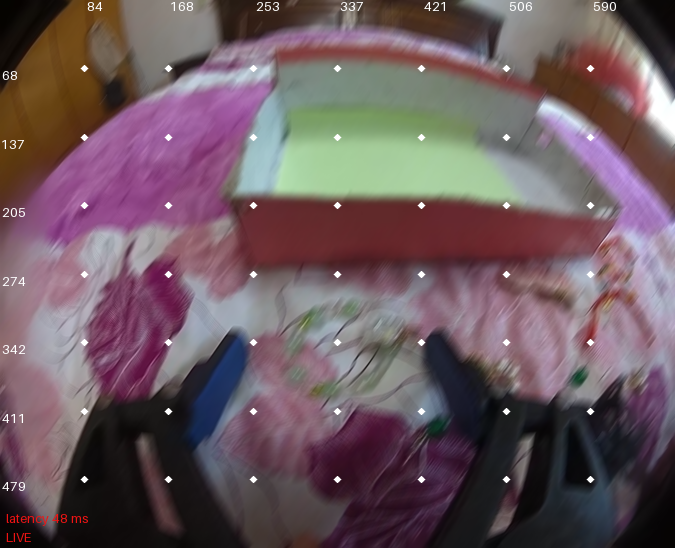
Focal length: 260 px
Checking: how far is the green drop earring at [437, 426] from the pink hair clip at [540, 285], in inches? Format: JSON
{"value_in": 4}
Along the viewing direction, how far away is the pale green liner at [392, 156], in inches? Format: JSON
{"value_in": 8}
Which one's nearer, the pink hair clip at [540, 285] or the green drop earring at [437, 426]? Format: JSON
{"value": "green drop earring"}
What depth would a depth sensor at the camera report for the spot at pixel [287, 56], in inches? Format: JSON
{"value_in": 6}
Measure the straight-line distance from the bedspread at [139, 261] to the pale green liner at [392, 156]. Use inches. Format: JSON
{"value_in": 8}
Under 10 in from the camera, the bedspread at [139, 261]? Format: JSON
{"value": true}
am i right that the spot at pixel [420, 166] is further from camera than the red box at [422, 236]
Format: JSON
{"value": true}
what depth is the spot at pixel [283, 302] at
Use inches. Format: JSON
{"value_in": 5}
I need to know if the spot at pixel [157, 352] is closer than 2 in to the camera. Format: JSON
{"value": false}
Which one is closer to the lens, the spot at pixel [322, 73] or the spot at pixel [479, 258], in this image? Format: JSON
{"value": "spot at pixel [479, 258]"}
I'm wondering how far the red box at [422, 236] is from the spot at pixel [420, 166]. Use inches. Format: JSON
{"value_in": 4}
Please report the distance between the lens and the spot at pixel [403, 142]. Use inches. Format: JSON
{"value_in": 8}
